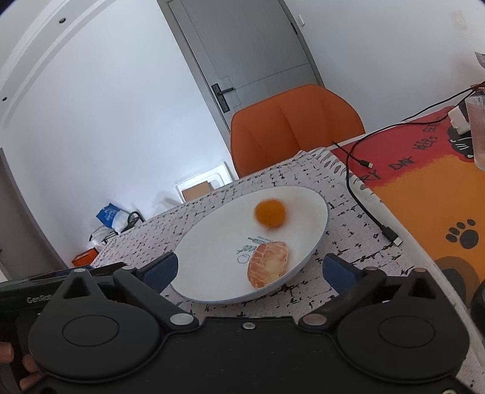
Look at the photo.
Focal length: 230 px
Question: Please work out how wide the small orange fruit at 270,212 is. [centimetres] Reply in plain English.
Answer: Edge to edge, the small orange fruit at 270,212 spans 4.0 centimetres.

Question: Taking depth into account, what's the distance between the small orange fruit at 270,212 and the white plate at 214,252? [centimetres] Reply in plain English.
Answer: The distance of the small orange fruit at 270,212 from the white plate at 214,252 is about 9.4 centimetres.

